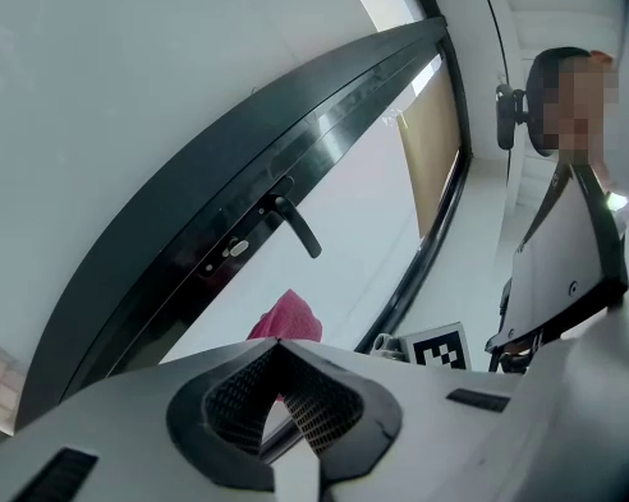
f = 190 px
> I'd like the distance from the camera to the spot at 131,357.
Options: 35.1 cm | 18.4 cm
18.4 cm
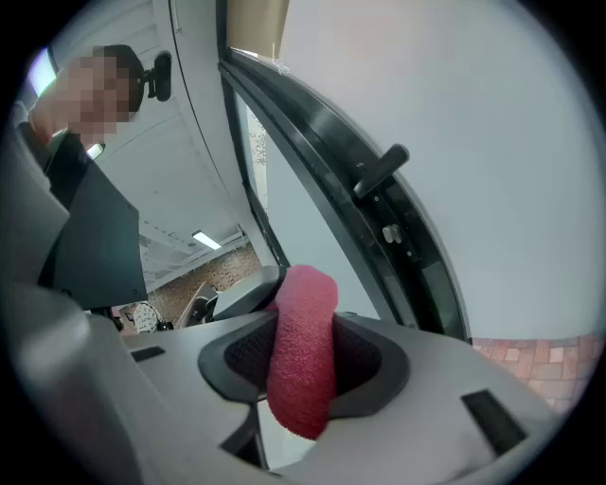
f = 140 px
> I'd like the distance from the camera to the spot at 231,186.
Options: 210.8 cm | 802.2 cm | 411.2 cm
210.8 cm
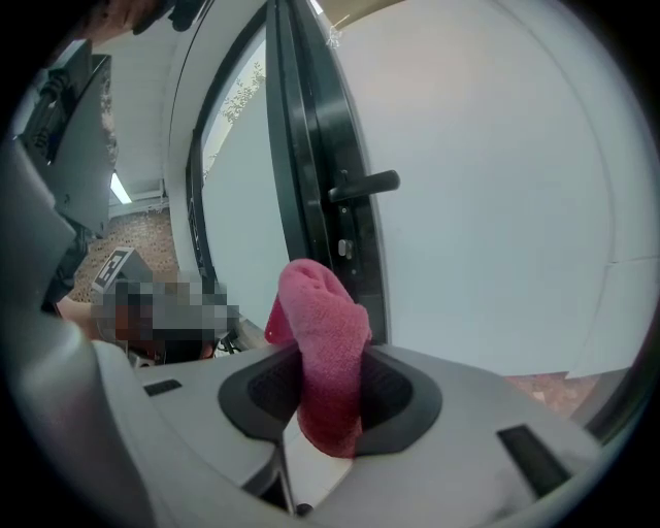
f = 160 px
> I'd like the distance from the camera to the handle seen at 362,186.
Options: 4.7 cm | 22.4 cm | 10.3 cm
22.4 cm
